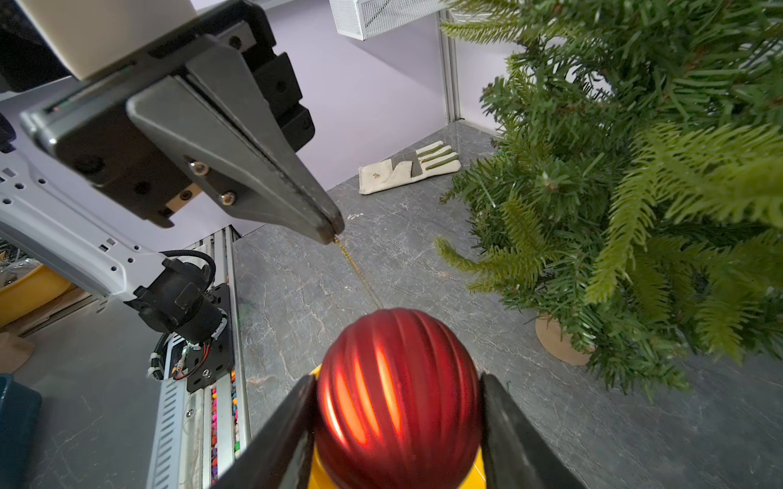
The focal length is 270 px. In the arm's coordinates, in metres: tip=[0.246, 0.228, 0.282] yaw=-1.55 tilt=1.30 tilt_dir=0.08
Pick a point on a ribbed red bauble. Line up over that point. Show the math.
Ribbed red bauble: at (398, 432)
Going straight down, the gripper lands at: (395, 394)
Offset right in the image ≈ 0.007 m
Offset up in the image ≈ -0.016 m
Image right, in the arm's axes = (cos(yaw), sin(yaw)) = (cos(-1.55), sin(-1.55)) = (0.021, -1.000)
Image up, in the arm's axes = (-sin(yaw), cos(yaw)) = (1.000, 0.021)
Move = offset right * image right + offset up * image up = 0.007 * (0.021, -1.000) + (-0.016) * (1.000, 0.021) = (-0.016, -0.007) m
Target = tip + move = (0.246, 0.228) + (-0.016, -0.007) = (0.230, 0.221) m
Length of the move = sqrt((-0.016)^2 + (-0.007)^2) = 0.017 m
Lined up to begin with (within 0.02 m)? 0.017 < 0.02, so yes
